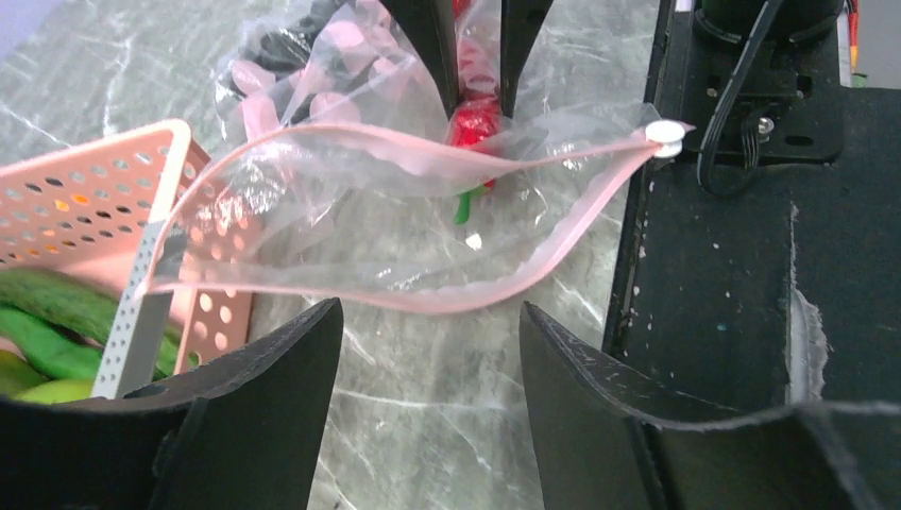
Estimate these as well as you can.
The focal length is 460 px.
Would the pink basket at <85, 193> be cut away before the middle if you cropped the photo bit by bit from its right side? no
If the cucumber at <45, 292> were pushed to the right in the image, would it end up nearer the photo's centre? yes
Shifting the gripper to the camera's left: is that moving closer to the cucumber at <45, 292>? yes
